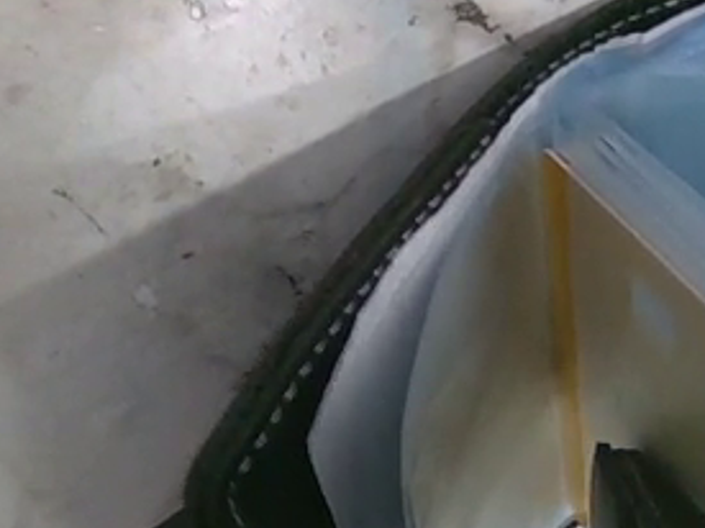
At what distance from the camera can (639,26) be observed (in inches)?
5.29

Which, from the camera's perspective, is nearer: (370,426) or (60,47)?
(60,47)

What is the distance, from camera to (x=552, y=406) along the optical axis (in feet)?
0.522

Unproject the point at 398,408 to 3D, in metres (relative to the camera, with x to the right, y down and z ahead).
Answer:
(0.006, 0.019, 0.133)

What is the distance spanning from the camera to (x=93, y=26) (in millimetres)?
108

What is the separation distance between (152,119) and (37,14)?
16 mm

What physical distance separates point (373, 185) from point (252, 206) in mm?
17

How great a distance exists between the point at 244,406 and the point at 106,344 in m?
0.020

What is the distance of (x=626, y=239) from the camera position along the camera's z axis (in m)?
0.122

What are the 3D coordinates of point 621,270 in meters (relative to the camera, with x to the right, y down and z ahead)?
(0.035, 0.001, 0.126)

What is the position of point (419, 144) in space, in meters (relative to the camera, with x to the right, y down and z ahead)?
(0.009, -0.015, 0.134)

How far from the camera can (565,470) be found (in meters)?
0.169

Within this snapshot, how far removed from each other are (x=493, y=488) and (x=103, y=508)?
2.29 inches

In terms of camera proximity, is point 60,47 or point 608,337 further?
point 608,337

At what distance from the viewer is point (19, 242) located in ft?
0.382

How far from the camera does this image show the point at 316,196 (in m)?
0.131

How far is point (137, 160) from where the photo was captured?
0.385ft

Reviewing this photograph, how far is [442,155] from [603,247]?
2.4cm

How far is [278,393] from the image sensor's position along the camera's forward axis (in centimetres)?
12.0

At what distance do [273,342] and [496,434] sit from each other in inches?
1.50
